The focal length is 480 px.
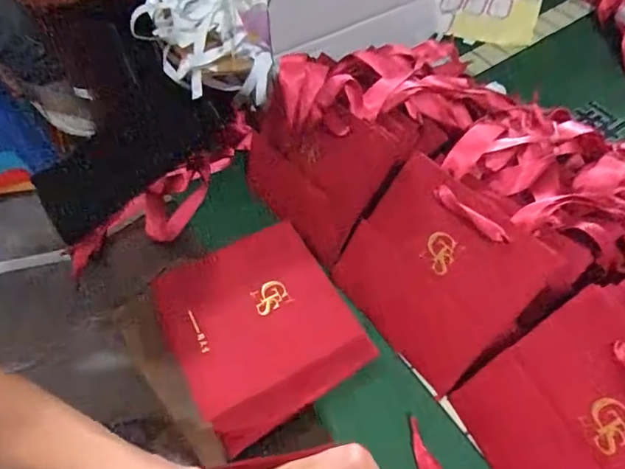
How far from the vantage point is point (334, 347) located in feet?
1.233

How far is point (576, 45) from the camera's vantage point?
1.932 ft

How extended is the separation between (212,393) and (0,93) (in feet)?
2.890

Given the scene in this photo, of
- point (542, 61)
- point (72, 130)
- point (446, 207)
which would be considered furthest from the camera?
point (72, 130)

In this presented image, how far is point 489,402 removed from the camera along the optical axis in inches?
13.52

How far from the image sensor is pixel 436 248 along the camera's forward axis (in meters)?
0.375

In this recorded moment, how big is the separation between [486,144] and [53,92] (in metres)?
0.879

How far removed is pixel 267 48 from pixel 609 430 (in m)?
0.401

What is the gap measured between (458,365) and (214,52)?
33.8 cm

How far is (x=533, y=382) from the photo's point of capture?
32.5 cm

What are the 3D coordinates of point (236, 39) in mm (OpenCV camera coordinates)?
(-69, -177, 432)

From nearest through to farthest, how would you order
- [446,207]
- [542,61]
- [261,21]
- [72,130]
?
[446,207] < [261,21] < [542,61] < [72,130]

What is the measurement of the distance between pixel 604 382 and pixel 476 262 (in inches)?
4.40

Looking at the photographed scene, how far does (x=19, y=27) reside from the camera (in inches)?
30.97

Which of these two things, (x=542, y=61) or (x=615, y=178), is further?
(x=542, y=61)

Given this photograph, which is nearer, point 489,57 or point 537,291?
point 537,291

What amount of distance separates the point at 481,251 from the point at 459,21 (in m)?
0.436

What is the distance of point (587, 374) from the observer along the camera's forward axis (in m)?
0.302

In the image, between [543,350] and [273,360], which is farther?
[273,360]

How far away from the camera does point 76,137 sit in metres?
1.041

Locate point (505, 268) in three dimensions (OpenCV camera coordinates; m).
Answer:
(0.142, 0.025, 0.350)

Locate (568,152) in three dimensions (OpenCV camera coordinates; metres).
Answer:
(0.208, -0.067, 0.387)

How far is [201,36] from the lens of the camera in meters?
0.431
